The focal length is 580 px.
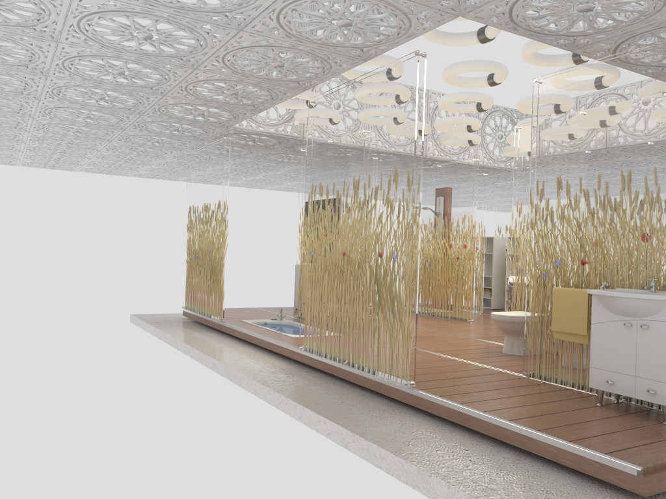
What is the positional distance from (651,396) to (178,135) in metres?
7.53

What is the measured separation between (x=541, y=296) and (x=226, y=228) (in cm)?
469

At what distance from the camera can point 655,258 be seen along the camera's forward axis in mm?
4057

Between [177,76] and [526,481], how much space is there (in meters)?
4.95

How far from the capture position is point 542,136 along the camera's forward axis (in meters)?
4.93

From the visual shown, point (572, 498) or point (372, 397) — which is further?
point (372, 397)

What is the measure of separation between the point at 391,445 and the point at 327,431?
0.65 meters

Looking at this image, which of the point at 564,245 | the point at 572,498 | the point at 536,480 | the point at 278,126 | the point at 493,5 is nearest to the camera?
the point at 572,498

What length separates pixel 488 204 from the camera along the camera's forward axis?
61.8 feet

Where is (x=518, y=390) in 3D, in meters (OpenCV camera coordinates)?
(1.45, 1.10, 4.51)

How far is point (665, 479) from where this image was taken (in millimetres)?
2894

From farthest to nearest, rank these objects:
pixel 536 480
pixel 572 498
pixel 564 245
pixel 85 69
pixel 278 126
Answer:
pixel 278 126 > pixel 85 69 > pixel 564 245 > pixel 536 480 > pixel 572 498

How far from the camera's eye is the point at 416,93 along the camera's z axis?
444 centimetres

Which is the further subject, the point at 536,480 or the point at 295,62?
the point at 295,62

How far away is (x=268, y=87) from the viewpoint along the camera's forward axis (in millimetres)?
6251

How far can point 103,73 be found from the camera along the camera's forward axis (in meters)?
5.97

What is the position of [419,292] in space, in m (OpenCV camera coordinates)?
(1.53, 0.76, 10.18)

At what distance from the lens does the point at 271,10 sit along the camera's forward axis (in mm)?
4247

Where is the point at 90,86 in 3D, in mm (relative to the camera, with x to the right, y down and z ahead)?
(-2710, -1830, 6453)

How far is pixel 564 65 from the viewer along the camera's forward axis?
19.1 feet

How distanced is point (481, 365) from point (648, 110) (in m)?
2.66

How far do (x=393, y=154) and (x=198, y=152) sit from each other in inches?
208
